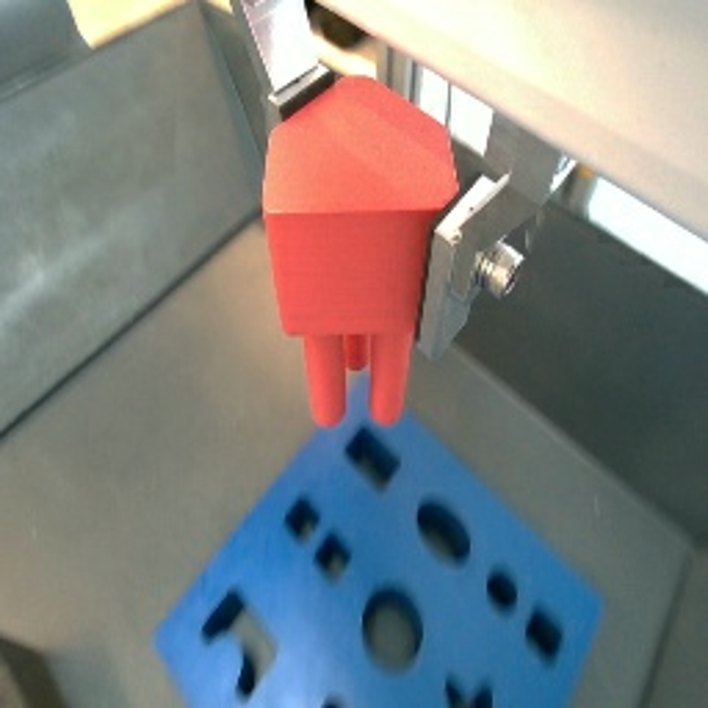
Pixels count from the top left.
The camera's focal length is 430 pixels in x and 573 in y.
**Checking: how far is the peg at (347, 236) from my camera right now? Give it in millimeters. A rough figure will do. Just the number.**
116

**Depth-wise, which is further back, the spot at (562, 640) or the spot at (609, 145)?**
spot at (562, 640)

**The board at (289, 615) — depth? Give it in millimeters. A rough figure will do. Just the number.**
309

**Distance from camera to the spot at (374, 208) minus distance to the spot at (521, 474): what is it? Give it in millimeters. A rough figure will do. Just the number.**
-298

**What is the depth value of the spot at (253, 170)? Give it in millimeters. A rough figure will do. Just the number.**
572

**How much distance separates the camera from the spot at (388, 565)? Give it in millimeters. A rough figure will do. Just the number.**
323

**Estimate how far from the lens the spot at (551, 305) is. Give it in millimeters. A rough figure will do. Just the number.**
365

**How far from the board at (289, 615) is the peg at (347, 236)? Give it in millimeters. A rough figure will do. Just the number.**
257

